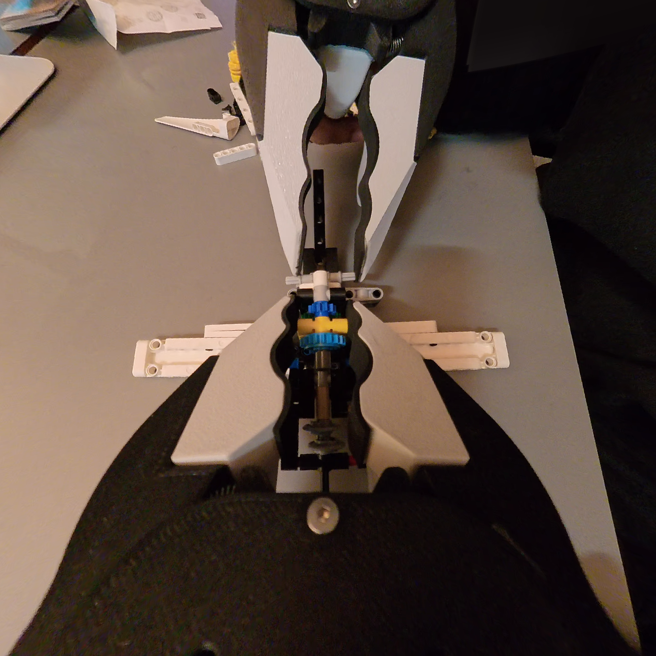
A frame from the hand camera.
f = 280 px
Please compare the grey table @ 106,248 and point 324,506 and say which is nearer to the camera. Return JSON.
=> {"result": "point 324,506"}
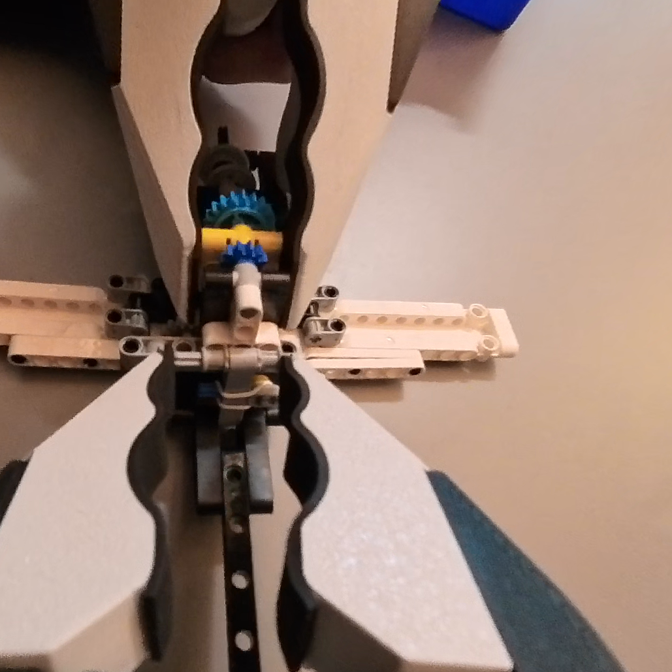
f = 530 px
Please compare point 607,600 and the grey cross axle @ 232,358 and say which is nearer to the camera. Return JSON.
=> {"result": "grey cross axle @ 232,358"}
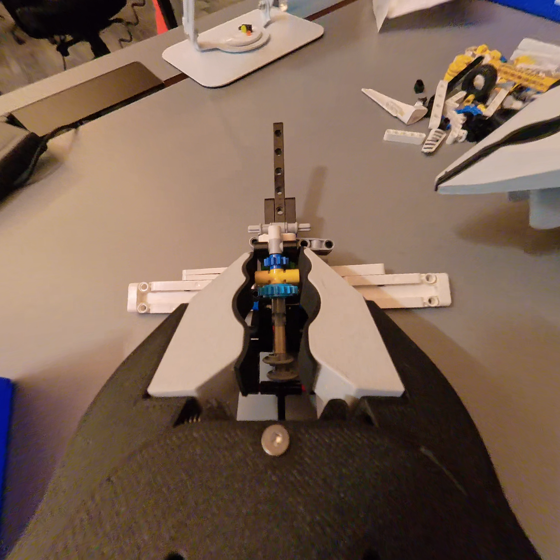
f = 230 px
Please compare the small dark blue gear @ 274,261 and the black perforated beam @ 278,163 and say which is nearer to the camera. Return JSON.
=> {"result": "small dark blue gear"}
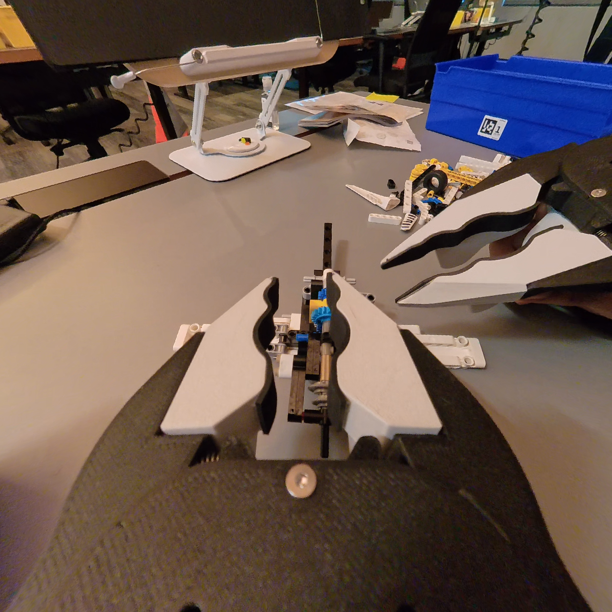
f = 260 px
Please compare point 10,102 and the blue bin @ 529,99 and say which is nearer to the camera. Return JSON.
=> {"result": "blue bin @ 529,99"}
